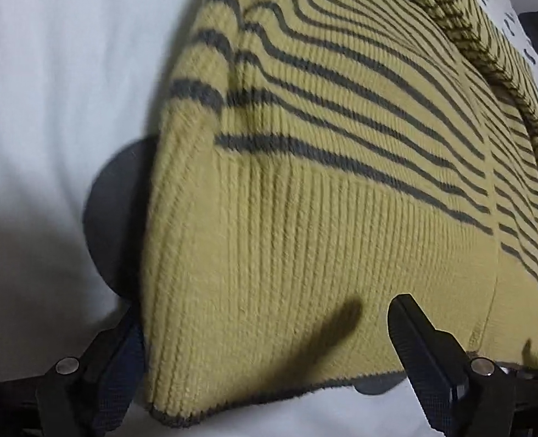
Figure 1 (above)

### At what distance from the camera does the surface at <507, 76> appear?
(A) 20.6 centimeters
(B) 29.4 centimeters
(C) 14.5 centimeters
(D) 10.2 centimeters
(B)

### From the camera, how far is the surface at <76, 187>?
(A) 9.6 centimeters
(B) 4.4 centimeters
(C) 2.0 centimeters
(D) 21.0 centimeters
(A)

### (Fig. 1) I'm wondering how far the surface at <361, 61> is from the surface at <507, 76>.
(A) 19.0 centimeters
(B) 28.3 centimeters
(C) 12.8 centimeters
(B)

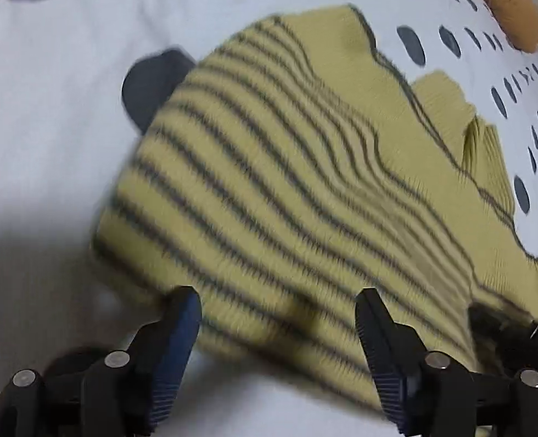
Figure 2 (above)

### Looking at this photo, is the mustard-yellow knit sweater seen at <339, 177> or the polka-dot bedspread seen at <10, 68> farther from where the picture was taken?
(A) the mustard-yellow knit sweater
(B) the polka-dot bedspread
(A)

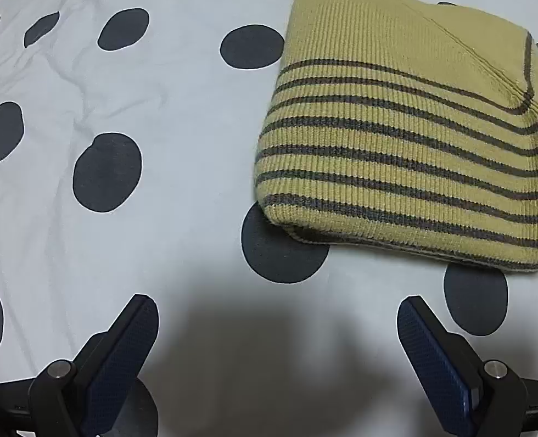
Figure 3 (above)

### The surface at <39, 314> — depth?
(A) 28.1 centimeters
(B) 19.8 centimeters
(B)

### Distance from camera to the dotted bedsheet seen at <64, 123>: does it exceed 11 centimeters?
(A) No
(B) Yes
(B)

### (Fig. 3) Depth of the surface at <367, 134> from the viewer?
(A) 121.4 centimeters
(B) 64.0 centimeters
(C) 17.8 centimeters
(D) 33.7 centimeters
(C)

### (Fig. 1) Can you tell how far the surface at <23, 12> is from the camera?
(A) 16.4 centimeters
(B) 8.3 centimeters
(B)

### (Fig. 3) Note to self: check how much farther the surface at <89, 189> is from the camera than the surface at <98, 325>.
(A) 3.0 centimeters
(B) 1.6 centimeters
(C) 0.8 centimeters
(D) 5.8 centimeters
(A)

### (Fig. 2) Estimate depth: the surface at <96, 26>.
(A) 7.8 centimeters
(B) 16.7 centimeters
(B)

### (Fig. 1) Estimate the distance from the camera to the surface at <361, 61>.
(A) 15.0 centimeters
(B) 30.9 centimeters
(A)

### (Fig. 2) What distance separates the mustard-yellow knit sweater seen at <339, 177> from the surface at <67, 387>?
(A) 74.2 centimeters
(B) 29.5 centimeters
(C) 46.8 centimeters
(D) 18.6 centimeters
(D)

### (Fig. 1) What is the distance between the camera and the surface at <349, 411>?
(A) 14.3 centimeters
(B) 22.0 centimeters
(A)

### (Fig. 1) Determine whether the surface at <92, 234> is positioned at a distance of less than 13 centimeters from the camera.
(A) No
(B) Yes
(B)

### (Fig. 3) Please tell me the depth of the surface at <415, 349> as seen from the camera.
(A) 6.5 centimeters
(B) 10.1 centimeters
(B)

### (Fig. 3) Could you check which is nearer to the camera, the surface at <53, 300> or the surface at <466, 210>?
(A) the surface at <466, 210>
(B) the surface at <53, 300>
(A)

